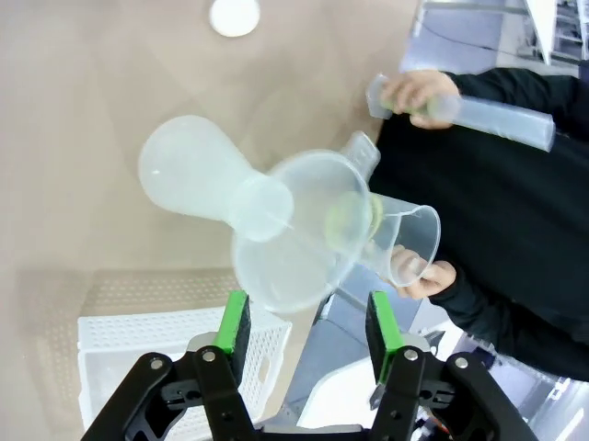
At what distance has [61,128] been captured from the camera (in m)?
0.248

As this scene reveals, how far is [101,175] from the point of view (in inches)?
11.49

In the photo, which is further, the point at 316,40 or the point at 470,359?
the point at 316,40

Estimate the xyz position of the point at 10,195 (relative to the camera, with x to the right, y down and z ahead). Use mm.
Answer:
(-275, -30, 233)

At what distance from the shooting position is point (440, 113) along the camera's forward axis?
371mm

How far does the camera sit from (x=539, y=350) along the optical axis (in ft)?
1.496

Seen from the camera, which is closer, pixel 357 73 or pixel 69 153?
pixel 69 153

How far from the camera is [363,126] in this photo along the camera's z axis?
1.640 ft

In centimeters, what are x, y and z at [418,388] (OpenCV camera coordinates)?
(3.5, 4.7, 8.5)

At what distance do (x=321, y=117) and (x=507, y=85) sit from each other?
326mm

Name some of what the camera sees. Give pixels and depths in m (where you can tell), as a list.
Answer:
- pale yellow-green solution [352, 214]: 0.221 m
- funnel [299, 243]: 0.238 m
- clear beaker [398, 237]

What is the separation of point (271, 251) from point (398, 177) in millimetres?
399

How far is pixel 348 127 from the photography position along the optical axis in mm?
481

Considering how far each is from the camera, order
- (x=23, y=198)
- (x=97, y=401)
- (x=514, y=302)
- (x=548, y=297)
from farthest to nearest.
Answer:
1. (x=514, y=302)
2. (x=548, y=297)
3. (x=97, y=401)
4. (x=23, y=198)

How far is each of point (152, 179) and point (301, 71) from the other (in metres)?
0.227

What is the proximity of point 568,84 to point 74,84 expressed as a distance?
0.720m

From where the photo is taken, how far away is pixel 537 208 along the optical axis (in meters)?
0.407

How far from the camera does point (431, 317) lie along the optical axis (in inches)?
49.22
